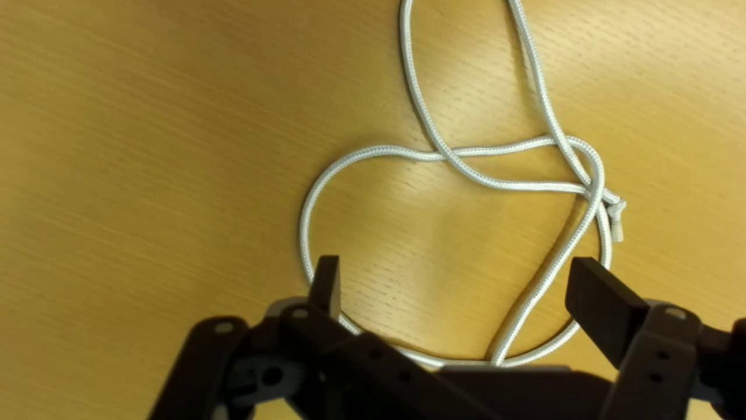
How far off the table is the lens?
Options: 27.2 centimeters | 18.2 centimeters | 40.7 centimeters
27.2 centimeters
